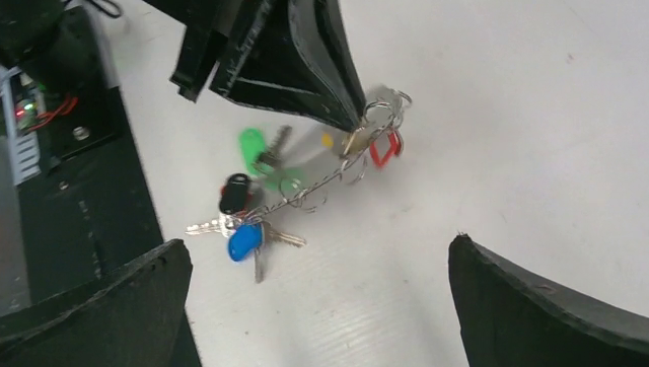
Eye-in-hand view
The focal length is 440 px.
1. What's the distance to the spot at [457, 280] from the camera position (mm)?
I'd say 138 millimetres.
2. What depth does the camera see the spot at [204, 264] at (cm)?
37.3 centimetres from the camera.
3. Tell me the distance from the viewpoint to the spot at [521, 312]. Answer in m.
I'd estimate 0.094 metres.
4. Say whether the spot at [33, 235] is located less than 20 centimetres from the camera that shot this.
No
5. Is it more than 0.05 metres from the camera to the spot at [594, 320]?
Yes
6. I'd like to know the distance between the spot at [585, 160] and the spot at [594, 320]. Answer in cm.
That's roughly 34.3 centimetres.
